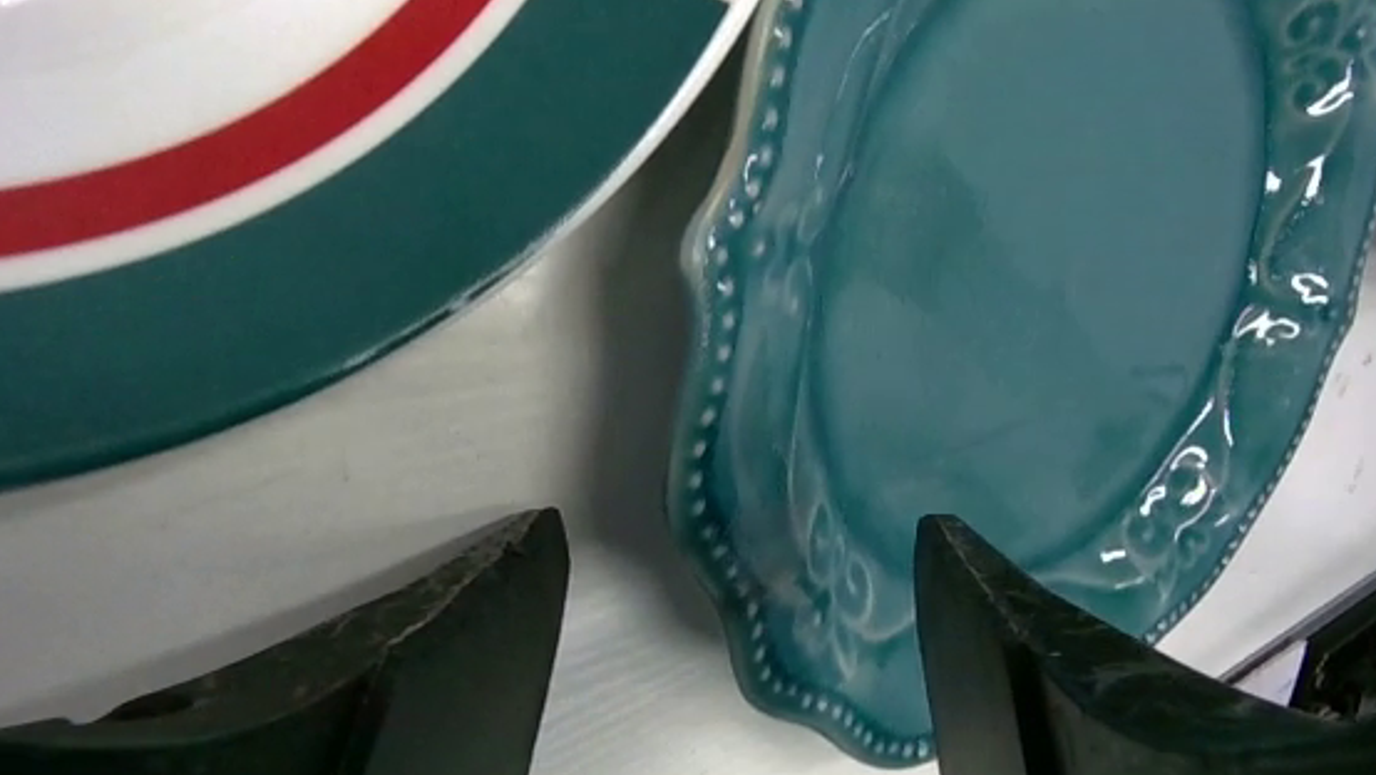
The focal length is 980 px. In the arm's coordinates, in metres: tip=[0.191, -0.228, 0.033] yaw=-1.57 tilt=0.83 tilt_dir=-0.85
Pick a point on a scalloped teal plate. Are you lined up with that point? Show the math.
Scalloped teal plate: pixel (1064, 264)
Going straight down, the gripper lands at: (733, 533)
Offset right in the image: about 0.089 m
Offset up in the image: about 0.028 m
Image right, in the arm's axes = (cos(yaw), sin(yaw)) = (cos(-1.57), sin(-1.57)) = (0.001, -1.000)
Image up, in the arm's axes = (-sin(yaw), cos(yaw)) = (1.000, 0.001)
Move = offset right * image right + offset up * image up = 0.089 * (0.001, -1.000) + 0.028 * (1.000, 0.001) = (0.028, -0.089) m
Goal = tip + move = (0.191, -0.228) + (0.028, -0.089) = (0.219, -0.317) m
Length of the move = sqrt(0.028^2 + (-0.089)^2) = 0.093 m
Lined up (within 0.02 m)? 0.093 >= 0.02, so no
